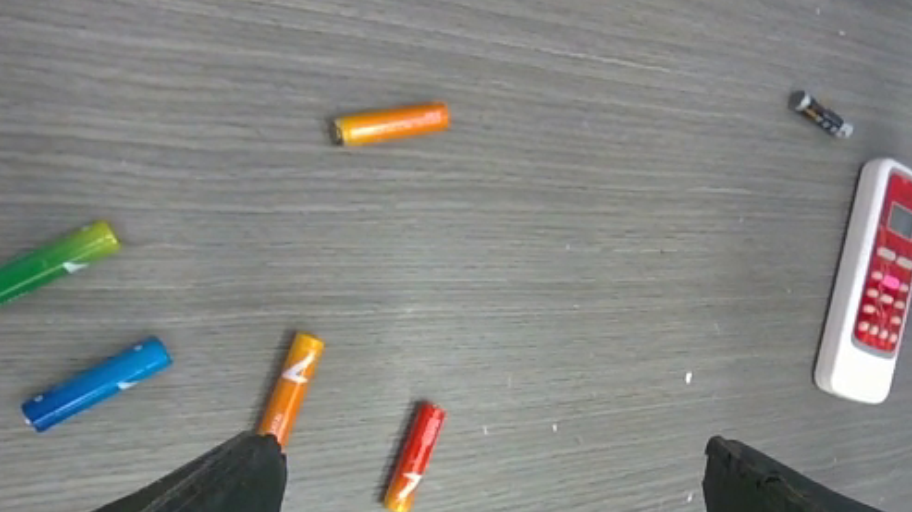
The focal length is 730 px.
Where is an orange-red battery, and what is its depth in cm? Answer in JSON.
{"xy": [426, 422], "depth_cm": 27.8}
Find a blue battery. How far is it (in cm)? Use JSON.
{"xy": [147, 357], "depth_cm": 22.5}
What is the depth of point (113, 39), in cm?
21.7
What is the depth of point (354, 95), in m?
0.256
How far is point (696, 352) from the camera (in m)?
0.356
